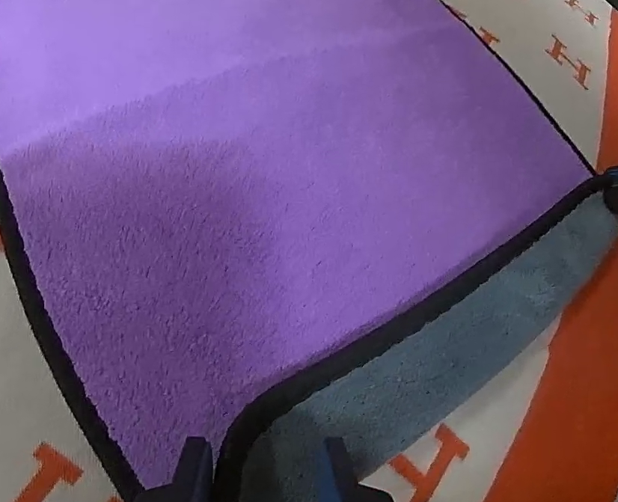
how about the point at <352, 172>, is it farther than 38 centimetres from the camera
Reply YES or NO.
NO

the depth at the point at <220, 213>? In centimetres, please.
16.1 centimetres

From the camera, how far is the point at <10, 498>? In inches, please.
4.1 inches

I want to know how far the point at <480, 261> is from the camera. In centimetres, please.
17.6 centimetres

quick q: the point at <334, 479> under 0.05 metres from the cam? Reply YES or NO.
NO

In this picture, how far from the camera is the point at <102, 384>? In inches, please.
4.9 inches

